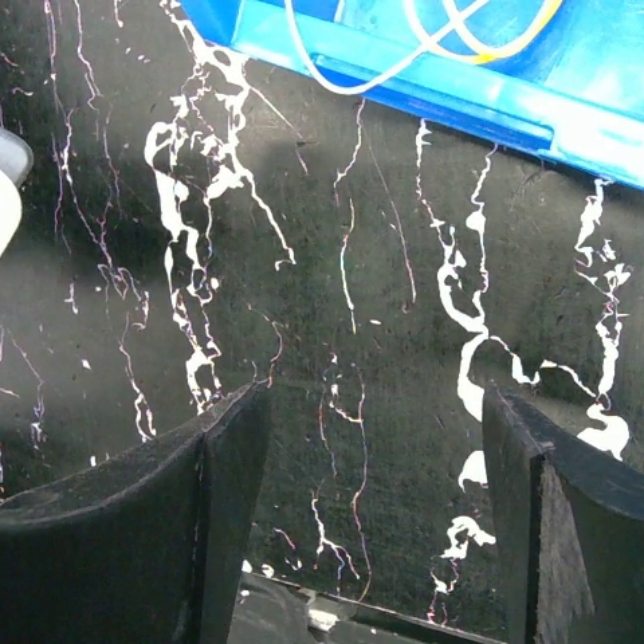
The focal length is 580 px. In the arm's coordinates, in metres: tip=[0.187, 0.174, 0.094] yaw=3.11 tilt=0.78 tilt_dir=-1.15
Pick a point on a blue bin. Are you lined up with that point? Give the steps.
Blue bin: pixel (629, 97)
Going straight down, the gripper lands at: (464, 336)
Error right in the image ~ 0.055 m
Error up in the image ~ 0.083 m
Image right, in the arm's axes = (cos(yaw), sin(yaw)) = (cos(3.11), sin(3.11)) = (-1.000, 0.032)
Image up, in the arm's axes = (-sin(yaw), cos(yaw)) = (-0.032, -1.000)
Move = error right * image right + error up * image up = 0.055 * (-1.000, 0.032) + 0.083 * (-0.032, -1.000) = (-0.058, -0.081) m
New position = tip + move = (0.187, 0.174) + (-0.058, -0.081) = (0.129, 0.093) m
Length of the move = sqrt((-0.058)**2 + (-0.081)**2) = 0.100 m
Lined up (within 0.02 m)? 0.100 >= 0.02, so no
